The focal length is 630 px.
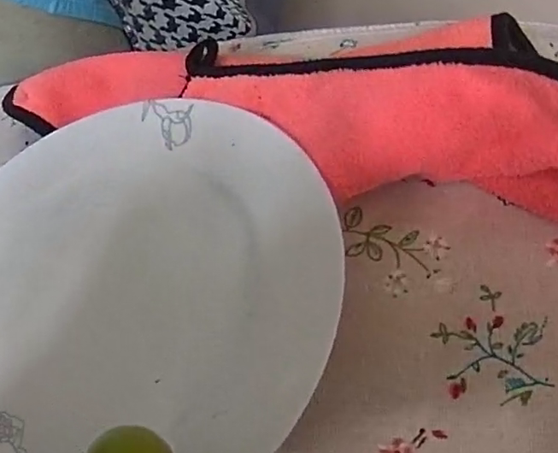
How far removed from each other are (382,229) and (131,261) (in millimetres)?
98

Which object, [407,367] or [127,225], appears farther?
[127,225]

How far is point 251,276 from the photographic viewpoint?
0.222 meters

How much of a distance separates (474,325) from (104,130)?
0.594 ft

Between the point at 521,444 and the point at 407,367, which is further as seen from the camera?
the point at 407,367

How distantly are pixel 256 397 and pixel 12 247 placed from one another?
14.5cm

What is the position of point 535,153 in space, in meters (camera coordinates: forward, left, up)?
(0.210, -0.090, 0.028)

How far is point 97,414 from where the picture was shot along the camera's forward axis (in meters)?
0.207

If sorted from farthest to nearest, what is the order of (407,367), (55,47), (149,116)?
(55,47) > (149,116) > (407,367)

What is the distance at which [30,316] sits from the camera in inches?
9.61

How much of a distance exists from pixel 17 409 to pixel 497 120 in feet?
0.673

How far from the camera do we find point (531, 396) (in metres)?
0.187

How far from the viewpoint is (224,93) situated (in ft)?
0.880

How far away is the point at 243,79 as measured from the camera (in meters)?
0.265

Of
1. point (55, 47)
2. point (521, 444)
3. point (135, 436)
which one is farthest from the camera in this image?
point (55, 47)

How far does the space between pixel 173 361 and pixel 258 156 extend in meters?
0.085

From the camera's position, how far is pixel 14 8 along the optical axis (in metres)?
0.349

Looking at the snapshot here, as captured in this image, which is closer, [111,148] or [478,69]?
[478,69]

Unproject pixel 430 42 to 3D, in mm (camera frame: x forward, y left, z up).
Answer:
(248, -64, 75)

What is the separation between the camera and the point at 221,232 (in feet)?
0.784

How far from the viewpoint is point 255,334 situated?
0.205 meters

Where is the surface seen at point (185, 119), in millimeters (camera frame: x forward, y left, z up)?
(270, 39, 46)

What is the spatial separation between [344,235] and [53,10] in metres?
0.238
